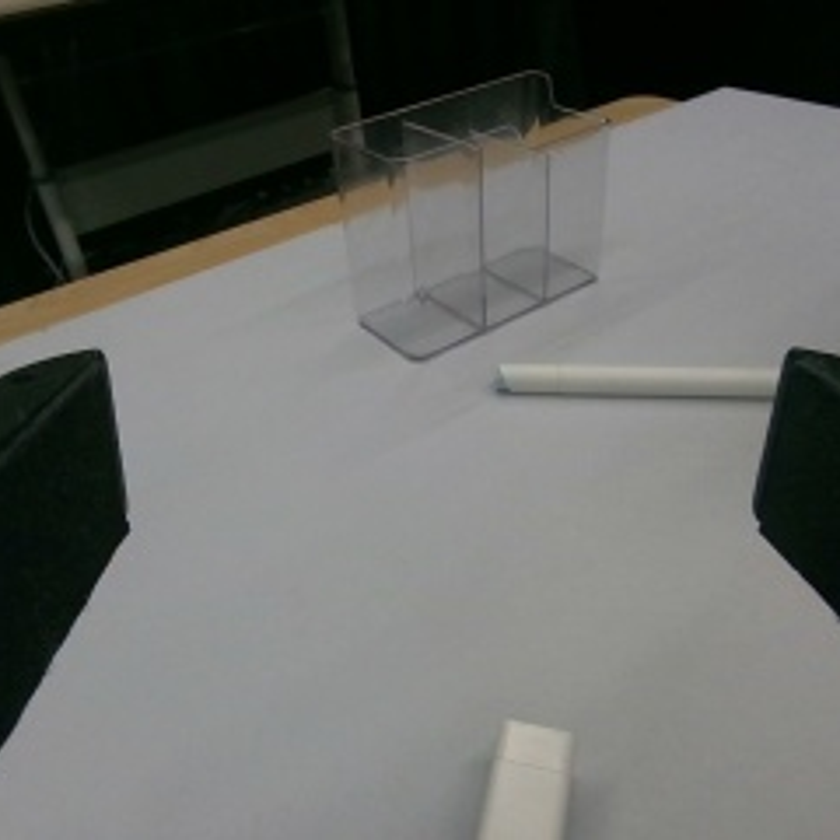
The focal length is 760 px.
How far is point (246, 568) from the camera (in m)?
0.28
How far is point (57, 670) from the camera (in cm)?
25.1
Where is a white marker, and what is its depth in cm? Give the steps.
Position in the image: (544, 757)
Edge pixels: (491, 778), (567, 789)
Span in the image = sqrt((567 - 491)^2 + (789 - 778)^2) = 77 px
Real span: about 1.8 cm
Distance from the camera = focal length * real span / span in the image = 760 * 1.8 / 77 = 17.8 cm
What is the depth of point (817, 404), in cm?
8.8
